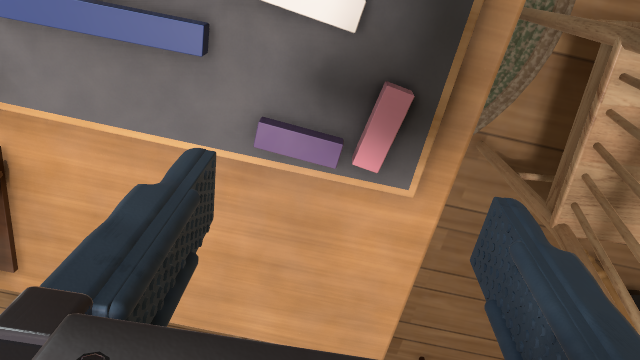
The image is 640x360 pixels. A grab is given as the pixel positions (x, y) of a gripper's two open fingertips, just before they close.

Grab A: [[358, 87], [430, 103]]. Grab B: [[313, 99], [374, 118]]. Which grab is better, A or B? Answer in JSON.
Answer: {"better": "A", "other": "finger_hits_object"}

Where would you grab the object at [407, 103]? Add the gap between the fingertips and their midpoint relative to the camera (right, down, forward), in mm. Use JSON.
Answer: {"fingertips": [[355, 117], [405, 136]], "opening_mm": 48, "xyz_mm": [54, -47, 384]}

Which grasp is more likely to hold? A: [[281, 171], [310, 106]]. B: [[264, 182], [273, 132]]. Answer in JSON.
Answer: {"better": "A", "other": "finger_hits_object"}

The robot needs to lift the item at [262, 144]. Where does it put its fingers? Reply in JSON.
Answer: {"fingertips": [[293, 164], [305, 116]]}

